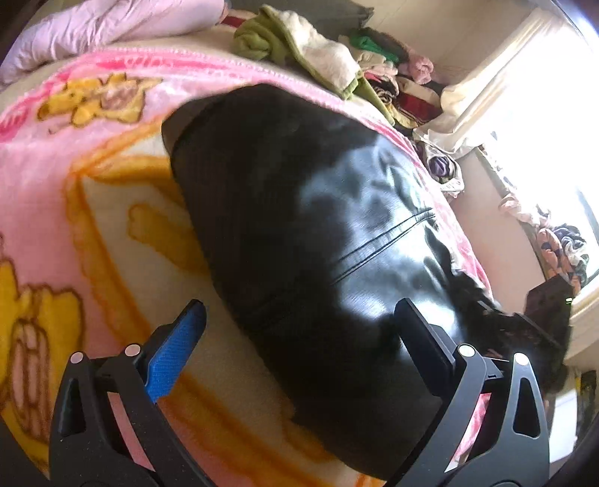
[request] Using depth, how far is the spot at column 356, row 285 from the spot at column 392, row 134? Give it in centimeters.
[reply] around 71.8 cm
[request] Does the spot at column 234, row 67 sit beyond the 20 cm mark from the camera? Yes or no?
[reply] yes
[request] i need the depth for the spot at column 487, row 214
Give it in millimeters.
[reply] around 1284 mm
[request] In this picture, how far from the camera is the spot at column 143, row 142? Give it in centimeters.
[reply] around 19.7 cm
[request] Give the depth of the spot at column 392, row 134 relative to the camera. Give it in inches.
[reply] around 26.0 in
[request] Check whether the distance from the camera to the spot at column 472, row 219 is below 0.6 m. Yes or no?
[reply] no
